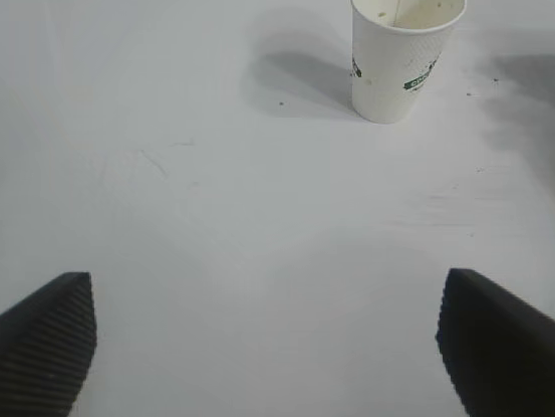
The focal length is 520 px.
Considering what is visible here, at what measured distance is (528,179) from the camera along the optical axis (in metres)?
0.460

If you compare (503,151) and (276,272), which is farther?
(503,151)

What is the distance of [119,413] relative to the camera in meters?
0.355

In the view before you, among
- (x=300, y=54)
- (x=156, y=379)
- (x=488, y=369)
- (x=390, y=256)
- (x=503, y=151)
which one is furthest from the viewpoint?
(x=300, y=54)

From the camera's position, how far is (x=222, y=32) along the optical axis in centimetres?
56.1

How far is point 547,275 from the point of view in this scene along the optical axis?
0.411 metres

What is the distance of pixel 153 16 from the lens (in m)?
0.574

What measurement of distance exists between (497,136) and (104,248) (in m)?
0.365

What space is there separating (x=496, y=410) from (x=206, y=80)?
1.528ft

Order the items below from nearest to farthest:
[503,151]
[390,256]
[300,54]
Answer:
[390,256] → [503,151] → [300,54]

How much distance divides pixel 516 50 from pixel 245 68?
0.948 ft

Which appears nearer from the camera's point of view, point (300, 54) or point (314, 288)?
point (314, 288)

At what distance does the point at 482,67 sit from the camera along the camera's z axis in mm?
535

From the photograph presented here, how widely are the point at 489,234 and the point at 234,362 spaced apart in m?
0.229

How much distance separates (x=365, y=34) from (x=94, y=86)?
0.905ft

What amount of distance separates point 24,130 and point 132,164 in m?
0.114

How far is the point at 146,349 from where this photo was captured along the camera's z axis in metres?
0.378

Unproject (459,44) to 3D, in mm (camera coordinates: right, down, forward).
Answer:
(195, -176, 554)

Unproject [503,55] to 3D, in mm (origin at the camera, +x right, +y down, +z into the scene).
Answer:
(238, -161, 546)

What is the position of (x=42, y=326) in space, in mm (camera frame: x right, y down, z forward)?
(-44, 22, 99)

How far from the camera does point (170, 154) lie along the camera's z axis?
47.1 cm

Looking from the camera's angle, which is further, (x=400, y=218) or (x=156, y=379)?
(x=400, y=218)

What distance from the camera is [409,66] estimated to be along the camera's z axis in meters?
0.423
